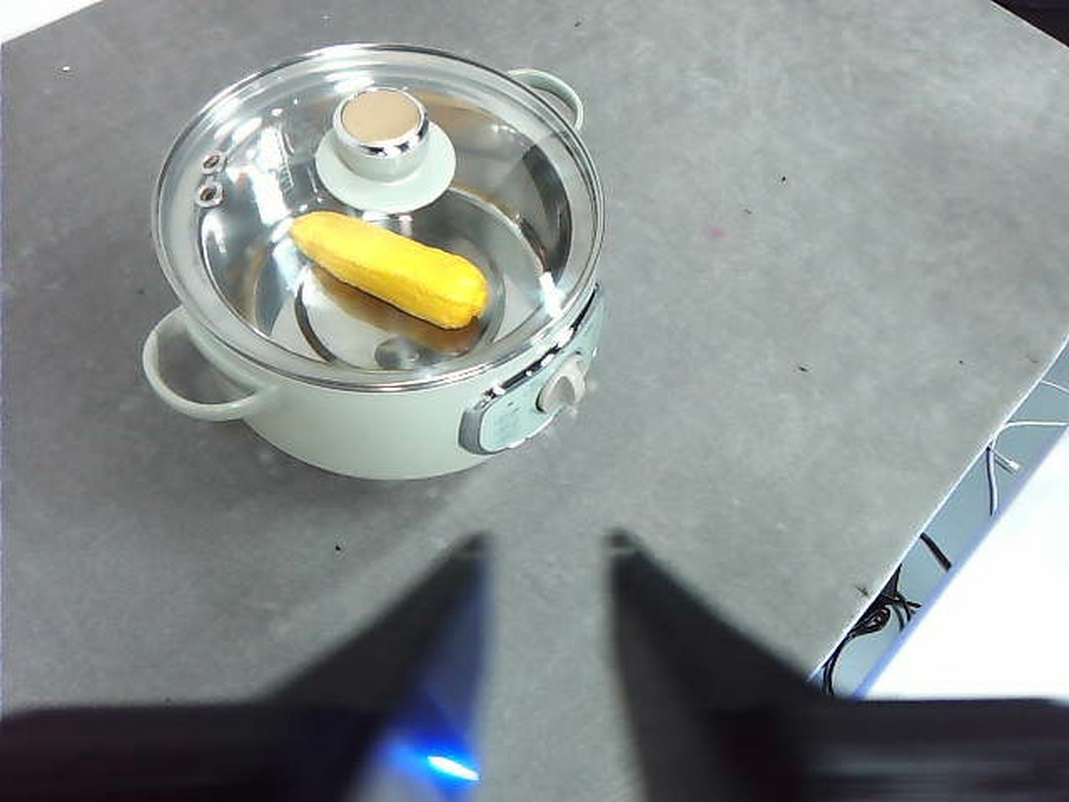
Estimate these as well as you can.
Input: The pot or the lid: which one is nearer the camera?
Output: The pot
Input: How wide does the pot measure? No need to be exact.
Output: 228 millimeters
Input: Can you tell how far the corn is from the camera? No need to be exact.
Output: 456 millimeters
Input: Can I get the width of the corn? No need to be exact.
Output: 42 millimeters
